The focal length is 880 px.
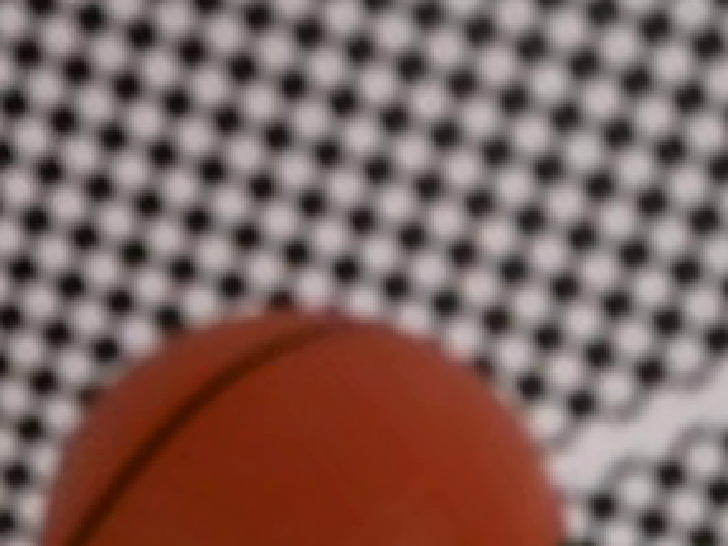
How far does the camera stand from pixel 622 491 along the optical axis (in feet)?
0.545

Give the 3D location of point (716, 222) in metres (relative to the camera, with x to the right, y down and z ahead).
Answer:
(0.059, -0.009, 0.156)

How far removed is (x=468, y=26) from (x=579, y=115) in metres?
0.024

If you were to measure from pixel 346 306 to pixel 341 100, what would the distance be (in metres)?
0.036

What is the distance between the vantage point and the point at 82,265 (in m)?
0.152

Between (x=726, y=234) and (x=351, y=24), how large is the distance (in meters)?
0.073

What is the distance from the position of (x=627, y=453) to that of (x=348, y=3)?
3.62 inches

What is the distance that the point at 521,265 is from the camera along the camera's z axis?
15.7 cm

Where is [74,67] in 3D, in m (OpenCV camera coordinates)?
(-0.050, -0.035, 0.146)

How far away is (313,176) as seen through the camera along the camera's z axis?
0.493 feet

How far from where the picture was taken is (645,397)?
0.162 m

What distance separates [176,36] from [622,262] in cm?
8.6

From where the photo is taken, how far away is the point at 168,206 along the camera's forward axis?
0.493ft

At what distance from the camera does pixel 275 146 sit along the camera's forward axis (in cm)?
15.1

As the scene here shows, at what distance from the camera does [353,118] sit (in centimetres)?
14.8

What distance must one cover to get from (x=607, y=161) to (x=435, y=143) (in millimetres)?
29

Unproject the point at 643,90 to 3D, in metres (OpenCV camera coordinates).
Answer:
(0.047, -0.031, 0.151)

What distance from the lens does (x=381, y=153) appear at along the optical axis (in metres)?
0.150
